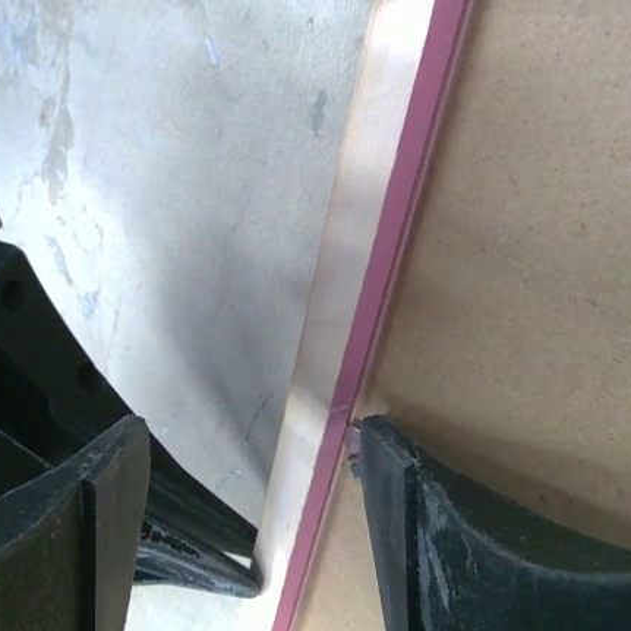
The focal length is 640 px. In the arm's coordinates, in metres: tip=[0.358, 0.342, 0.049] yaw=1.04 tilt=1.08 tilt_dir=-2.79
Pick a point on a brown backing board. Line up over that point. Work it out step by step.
Brown backing board: pixel (627, 347)
Where the gripper would land: (311, 411)
Gap right in the picture ≈ 0.066 m
Gap up in the picture ≈ 0.030 m
Picture right, in the arm's axes = (cos(yaw), sin(yaw)) = (cos(1.04), sin(1.04)) = (0.506, 0.862)
Picture up, in the arm's axes = (-sin(yaw), cos(yaw)) = (-0.862, 0.506)
Move = gap right × picture right + gap up × picture up = 0.066 × (0.506, 0.862) + 0.030 × (-0.862, 0.506) = (0.008, 0.072) m
Goal = tip + move = (0.358, 0.342) + (0.008, 0.072) = (0.366, 0.414) m
Distance to move = √(0.008² + 0.072²) = 0.072 m
Lined up before the move (within 0.02 m)? 0.072 ≥ 0.02, so no
